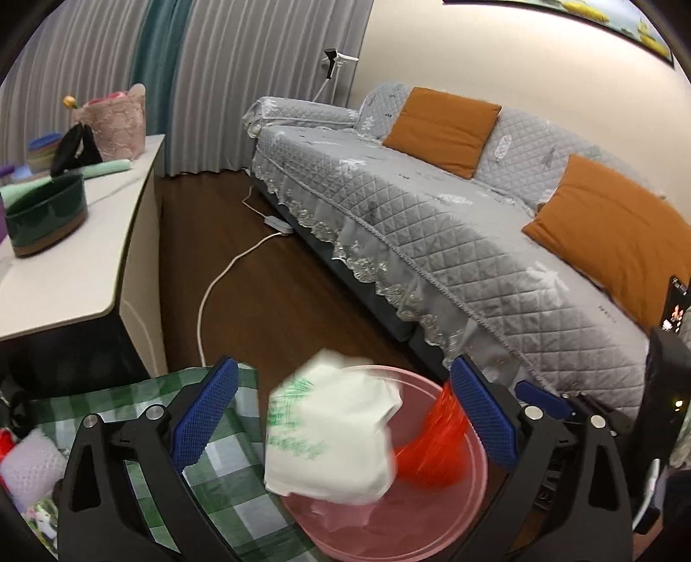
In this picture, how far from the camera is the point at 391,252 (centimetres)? 61.7 cm
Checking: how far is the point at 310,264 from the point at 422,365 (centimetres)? 53.8 cm
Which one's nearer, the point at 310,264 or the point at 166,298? The point at 166,298
